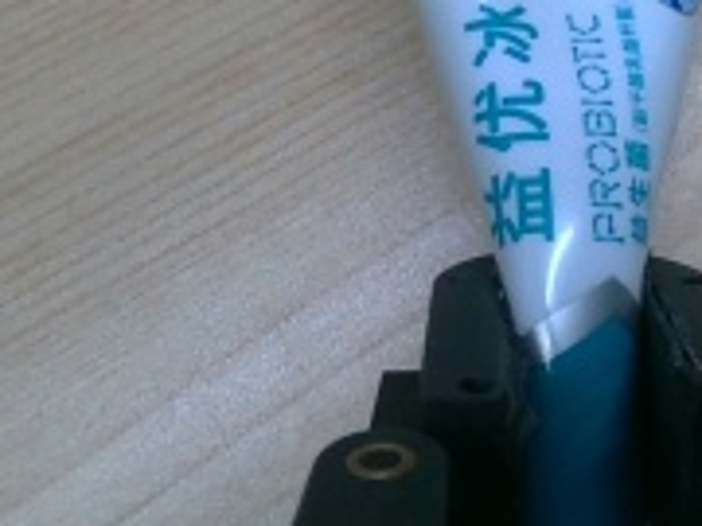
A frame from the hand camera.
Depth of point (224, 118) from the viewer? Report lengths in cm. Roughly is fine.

13

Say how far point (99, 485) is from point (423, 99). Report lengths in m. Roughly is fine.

0.07

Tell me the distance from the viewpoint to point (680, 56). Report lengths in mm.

85

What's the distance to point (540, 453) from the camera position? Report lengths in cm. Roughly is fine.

8

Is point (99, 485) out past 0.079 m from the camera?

yes

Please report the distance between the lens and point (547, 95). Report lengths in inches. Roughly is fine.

3

